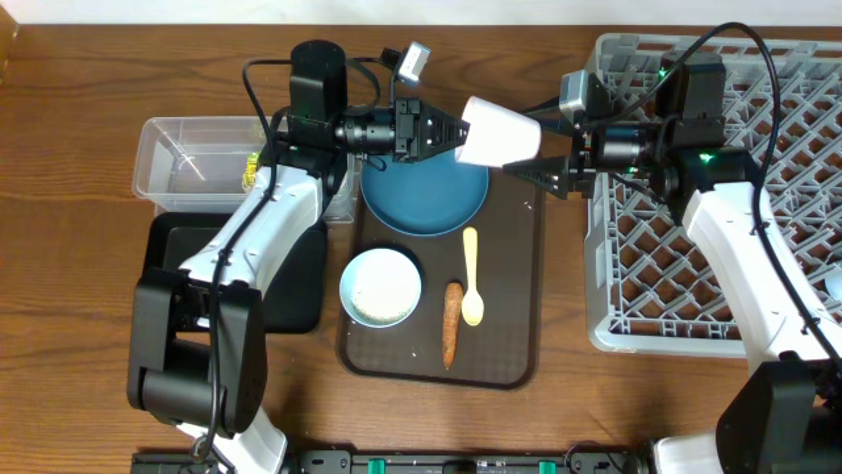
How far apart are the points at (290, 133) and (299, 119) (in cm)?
2.7
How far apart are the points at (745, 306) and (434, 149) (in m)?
0.358
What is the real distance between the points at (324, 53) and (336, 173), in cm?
12.5
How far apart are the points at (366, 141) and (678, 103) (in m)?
0.329
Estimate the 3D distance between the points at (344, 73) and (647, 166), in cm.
33.7
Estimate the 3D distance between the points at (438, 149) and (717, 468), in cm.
42.5
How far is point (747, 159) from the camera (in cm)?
55.9
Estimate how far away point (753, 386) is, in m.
0.437
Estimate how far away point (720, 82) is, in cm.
57.0
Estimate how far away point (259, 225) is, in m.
0.531
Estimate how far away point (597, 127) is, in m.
0.643
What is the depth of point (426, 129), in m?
0.693
